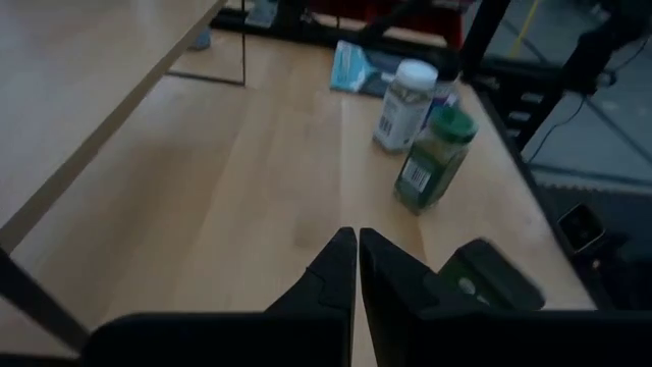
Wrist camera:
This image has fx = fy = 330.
Query: The gripper must shift which way to line up with the green-lidded jar at column 440, row 147, left or right?
[a] right
[b] left
Result: a
Query: In the gripper frame, what's the up/down move from the current aim to the white-lidded jar at column 411, row 90?
[a] down: 3 cm
[b] up: 3 cm
Result: b
Query: You're trying to reach the white-lidded jar at column 411, row 90. Move left or right?
[a] right
[b] left
Result: a
Query: how far till the fingertips are even with the green-lidded jar at column 440, row 147
[a] 20 cm
[b] 9 cm
[c] 13 cm
[d] 6 cm
Result: a
